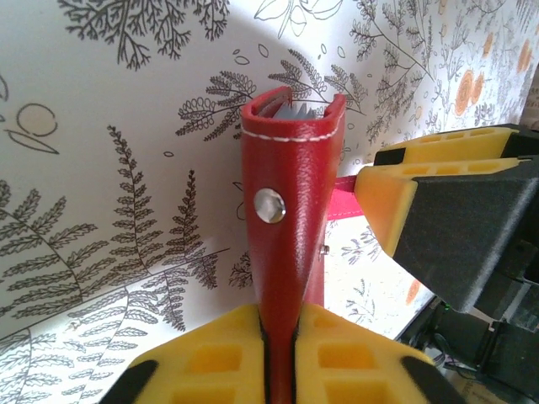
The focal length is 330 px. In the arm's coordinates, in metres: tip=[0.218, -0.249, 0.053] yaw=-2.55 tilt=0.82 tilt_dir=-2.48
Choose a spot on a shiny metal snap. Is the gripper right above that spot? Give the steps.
Shiny metal snap: pixel (270, 208)
Where the gripper would land: (196, 269)
Offset right in the picture ≈ -0.015 m (measured in the arm's xy plane; from this camera angle, the point appears right of the landing spot)
Offset up in the picture ≈ 0.045 m
Picture right, in the arm's axes = (cos(yaw), sin(yaw)) = (cos(-2.55), sin(-2.55)) = (-0.830, -0.558)
Picture up, in the arm's axes = (-sin(yaw), cos(yaw)) = (0.558, -0.830)
Move = offset right × picture right + offset up × picture up = -0.015 × (-0.830, -0.558) + 0.045 × (0.558, -0.830) = (0.038, -0.029) m
Target = tip + move = (0.218, -0.249) + (0.038, -0.029) = (0.256, -0.278) m
Length of the move = √(0.038² + (-0.029)²) = 0.048 m
Lined up (within 0.02 m)? 0.048 ≥ 0.02, so no
